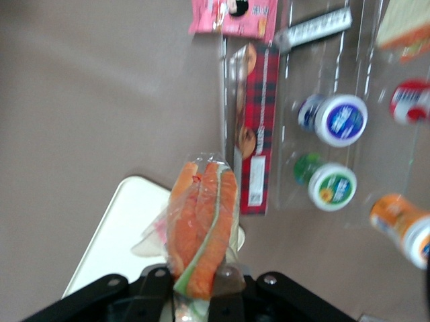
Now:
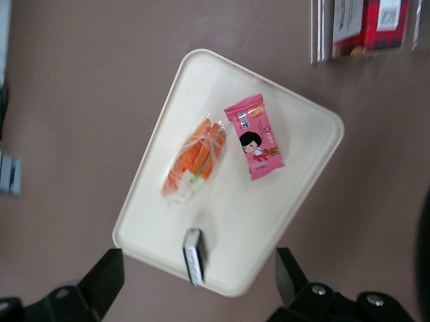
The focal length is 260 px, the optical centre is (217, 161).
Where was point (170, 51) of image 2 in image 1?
[111, 173]
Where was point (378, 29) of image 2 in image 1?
[249, 205]
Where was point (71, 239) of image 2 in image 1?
[17, 312]
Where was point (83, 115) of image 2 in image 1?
[34, 215]
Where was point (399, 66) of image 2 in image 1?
[285, 195]
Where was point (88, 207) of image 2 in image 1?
[35, 285]
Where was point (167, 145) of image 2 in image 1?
[107, 241]
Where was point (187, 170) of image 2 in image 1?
hidden
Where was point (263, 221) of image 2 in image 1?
hidden
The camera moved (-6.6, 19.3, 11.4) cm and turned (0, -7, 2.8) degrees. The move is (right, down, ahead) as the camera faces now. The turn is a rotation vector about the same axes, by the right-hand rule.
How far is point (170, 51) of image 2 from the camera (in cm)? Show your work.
Match in image 1: (111, 173)
Lens distortion: small
Without the rotation = (111, 173) rotated by (0, 7, -2.8) degrees = (147, 177)
Shift in y = 177 - 51 = 126 px
Pixels from centre = 177 - 161 = 16 px
Depth = (focal length * move down - pixels from centre * move ahead) / shift = (260 * 19.3 - 16 * 11.4) / 126 = (5018 - 182.4) / 126 = 4835.6 / 126 = 38.4 cm
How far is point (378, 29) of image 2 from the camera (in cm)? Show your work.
Match in image 1: (249, 205)
Lens distortion: small
Without the rotation = (249, 205) rotated by (0, 7, -2.8) degrees = (284, 204)
Shift in y = 204 - 29 = 175 px
Pixels from centre = 204 - 161 = 43 px
Depth = (focal length * move down - pixels from centre * move ahead) / shift = (260 * 19.3 - 43 * 11.4) / 175 = (5018 - 490.2) / 175 = 4527.8 / 175 = 25.9 cm
